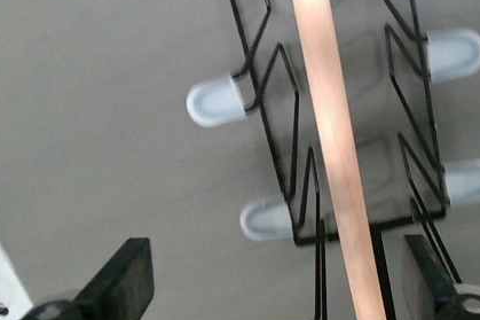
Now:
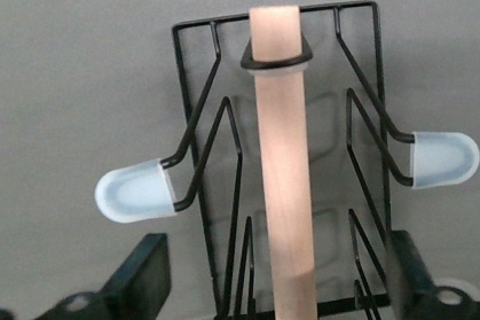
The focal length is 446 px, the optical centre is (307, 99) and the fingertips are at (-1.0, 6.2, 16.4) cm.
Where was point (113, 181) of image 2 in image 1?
[198, 94]
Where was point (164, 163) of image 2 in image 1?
[232, 74]
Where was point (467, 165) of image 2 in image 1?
[477, 58]
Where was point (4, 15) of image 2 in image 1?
out of view
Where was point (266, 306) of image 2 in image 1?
[333, 226]
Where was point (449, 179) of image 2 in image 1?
[461, 71]
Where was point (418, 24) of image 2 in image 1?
out of view
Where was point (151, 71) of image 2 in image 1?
[215, 29]
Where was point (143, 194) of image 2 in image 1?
[221, 102]
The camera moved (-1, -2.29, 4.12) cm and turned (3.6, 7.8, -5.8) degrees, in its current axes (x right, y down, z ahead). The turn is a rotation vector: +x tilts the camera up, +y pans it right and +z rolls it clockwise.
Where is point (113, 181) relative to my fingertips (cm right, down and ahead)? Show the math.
In image 1: (198, 94)
Lens distortion: small
Without the rotation = (198, 94) rotated by (-3.6, -7.8, 5.8) degrees = (131, 108)
Shift in y = 108 − 181 = -73 px
Pixels from centre = 108 − 99 = 9 px
Depth = (focal length × move down − pixels from centre × move ahead) / shift = (446 × (-2.29) − 9 × 4.12) / (-73) = (-1021.34 − 37.08) / (-73) = -1058.42 / (-73) = 14.5 cm
Right of the camera = (x − centre x) × depth / focal length = (113 − 307) × 14.5 / 446 = -6.3 cm
Down from the camera = (y − centre y) × depth / focal length = (181 − 99) × 14.5 / 446 = 2.7 cm
Offset = (right, down, depth) − fingertips = (-6.3, 2.7, 14.5) − (-1.0, 6.2, 16.4) = (-5.3, -3.5, -1.9) cm
Between the fingers? no
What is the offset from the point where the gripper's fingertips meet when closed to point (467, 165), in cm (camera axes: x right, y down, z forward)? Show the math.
In image 1: (477, 58)
Lens distortion: small
Without the rotation = (477, 58) rotated by (-3.6, -7.8, 5.8) degrees = (412, 101)
Shift in y = 101 − 165 = -64 px
Pixels from centre = 101 − 99 = 2 px
Depth = (focal length × move down − pixels from centre × move ahead) / shift = (446 × (-2.29) − 2 × 4.12) / (-64) = (-1021.34 − 8.24) / (-64) = -1029.58 / (-64) = 16.1 cm
Right of the camera = (x − centre x) × depth / focal length = (467 − 307) × 16.1 / 446 = 5.8 cm
Down from the camera = (y − centre y) × depth / focal length = (165 − 99) × 16.1 / 446 = 2.4 cm
Offset = (right, down, depth) − fingertips = (5.8, 2.4, 16.1) − (-1.0, 6.2, 16.4) = (6.8, -3.8, -0.3) cm
Between the fingers? no
